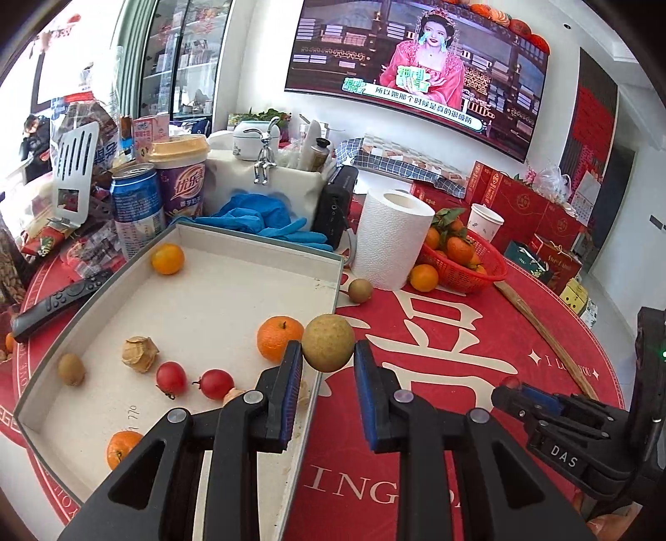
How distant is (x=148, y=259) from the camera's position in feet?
0.745

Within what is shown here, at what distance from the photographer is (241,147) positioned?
0.269 metres

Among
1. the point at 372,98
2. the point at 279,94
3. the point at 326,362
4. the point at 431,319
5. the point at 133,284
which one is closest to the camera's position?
the point at 326,362

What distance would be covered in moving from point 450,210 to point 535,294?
26.9 cm

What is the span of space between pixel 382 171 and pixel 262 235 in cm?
140.0

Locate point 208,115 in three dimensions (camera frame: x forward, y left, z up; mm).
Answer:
(1472, 895, 1272)

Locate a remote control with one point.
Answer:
(58, 297)

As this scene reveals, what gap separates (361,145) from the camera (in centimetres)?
139.9

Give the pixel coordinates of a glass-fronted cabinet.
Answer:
[179, 58]

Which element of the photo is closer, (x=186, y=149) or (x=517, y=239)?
(x=186, y=149)

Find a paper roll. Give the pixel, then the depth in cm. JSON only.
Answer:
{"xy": [391, 237], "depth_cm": 25.3}

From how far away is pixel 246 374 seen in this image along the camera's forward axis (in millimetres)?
178

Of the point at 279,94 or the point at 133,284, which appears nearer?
the point at 133,284

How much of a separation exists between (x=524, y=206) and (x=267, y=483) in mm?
1673

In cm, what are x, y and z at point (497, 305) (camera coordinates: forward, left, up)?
(31.5, -25.1, -3.1)

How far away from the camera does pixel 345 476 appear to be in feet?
0.436

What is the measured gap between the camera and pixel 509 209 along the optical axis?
116.3cm

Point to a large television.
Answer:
[416, 70]

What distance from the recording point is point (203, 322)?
8.10 inches

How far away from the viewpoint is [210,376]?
14.9 centimetres

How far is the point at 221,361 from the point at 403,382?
0.491 ft
